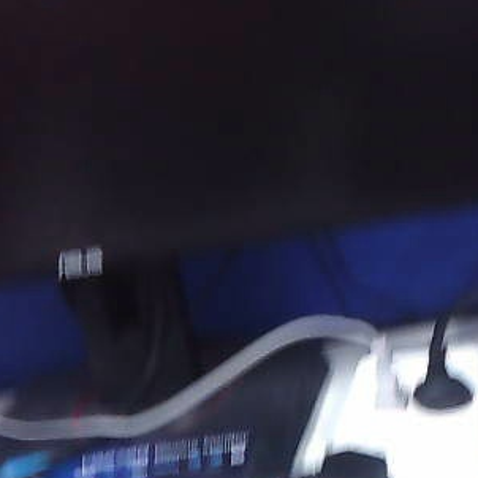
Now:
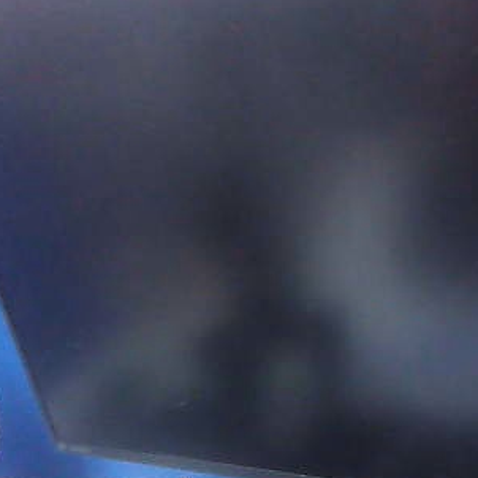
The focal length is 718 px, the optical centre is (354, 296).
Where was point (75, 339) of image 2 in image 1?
out of view
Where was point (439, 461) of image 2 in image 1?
[88, 210]
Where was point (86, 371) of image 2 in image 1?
out of view
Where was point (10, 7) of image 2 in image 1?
out of view
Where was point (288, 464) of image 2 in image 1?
out of view
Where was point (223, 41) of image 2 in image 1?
out of view
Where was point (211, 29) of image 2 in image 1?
out of view
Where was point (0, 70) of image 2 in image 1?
out of view
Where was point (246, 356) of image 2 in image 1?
out of view
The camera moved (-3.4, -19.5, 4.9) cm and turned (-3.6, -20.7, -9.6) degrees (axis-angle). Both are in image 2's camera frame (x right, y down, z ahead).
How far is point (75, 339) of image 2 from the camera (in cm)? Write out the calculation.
Same point in image 1: out of view, so can't triangulate
Depth ≈ 50.8 cm
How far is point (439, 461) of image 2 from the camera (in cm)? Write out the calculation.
Same point in image 1: (88, 210)
Lens distortion: small
With the camera's turn undone = (88, 210) rotated by (3.6, 20.7, 9.6) degrees = (377, 150)
Shift in y = 150 − 461 = -311 px
Pixels from centre = 150 − 296 = -146 px
Depth = (focal length × move down − pixels from centre × move ahead) / shift = (718 × (-19.5) − (-146) × 4.9) / (-311) = (-14001 − (-715.4)) / (-311) = -13285.6 / (-311) = 42.7 cm
